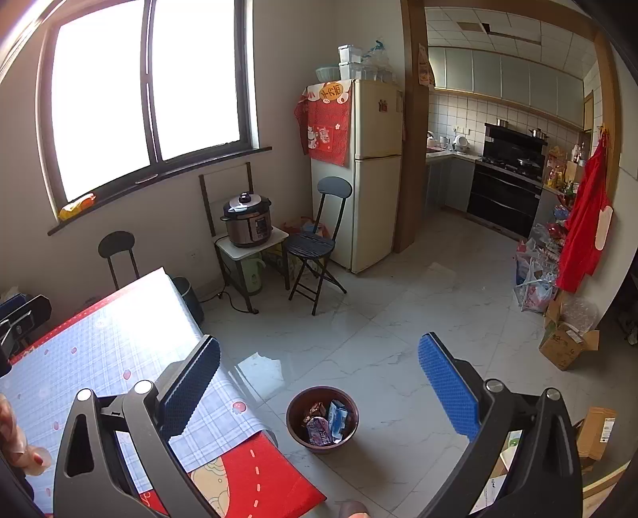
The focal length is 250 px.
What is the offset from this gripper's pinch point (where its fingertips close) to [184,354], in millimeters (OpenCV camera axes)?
(-286, 155, 316)

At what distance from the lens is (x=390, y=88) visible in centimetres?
120.7

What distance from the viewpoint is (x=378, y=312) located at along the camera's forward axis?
151.8 cm

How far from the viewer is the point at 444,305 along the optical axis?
1523mm

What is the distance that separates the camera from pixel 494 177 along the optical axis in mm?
2188

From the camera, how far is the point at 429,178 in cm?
230.8

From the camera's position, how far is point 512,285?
5.318 ft

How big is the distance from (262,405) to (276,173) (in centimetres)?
149.6

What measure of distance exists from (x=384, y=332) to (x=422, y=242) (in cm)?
121.1

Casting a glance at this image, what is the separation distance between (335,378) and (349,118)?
56.57 inches

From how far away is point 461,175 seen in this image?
8.237 feet

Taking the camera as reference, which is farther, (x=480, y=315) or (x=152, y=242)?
(x=480, y=315)

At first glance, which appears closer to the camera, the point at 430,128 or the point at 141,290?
the point at 141,290

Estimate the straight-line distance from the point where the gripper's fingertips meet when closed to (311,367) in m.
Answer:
1.18

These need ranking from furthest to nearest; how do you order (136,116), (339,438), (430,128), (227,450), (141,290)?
(430,128) → (136,116) → (339,438) → (141,290) → (227,450)

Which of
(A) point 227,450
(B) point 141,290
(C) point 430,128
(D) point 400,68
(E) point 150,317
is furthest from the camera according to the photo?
(C) point 430,128

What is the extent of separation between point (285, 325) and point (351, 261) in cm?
67.9

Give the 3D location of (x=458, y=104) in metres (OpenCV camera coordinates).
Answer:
(1.972, -2.236, 2.465)

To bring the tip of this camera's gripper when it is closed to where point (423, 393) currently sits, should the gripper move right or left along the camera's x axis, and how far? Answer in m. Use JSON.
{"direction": "right", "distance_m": 0.527}

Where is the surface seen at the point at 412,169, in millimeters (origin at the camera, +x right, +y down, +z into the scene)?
(732, -739, 1707)

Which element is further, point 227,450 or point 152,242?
point 152,242

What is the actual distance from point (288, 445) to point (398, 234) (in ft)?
5.69

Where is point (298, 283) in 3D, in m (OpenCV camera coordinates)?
(-0.123, 0.125, 1.601)

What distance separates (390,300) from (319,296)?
48.9 cm

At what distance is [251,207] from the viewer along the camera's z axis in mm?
1266

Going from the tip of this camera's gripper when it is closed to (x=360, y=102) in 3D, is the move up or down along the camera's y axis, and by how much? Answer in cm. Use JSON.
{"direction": "up", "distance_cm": 94.5}

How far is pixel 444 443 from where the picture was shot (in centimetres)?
78.0
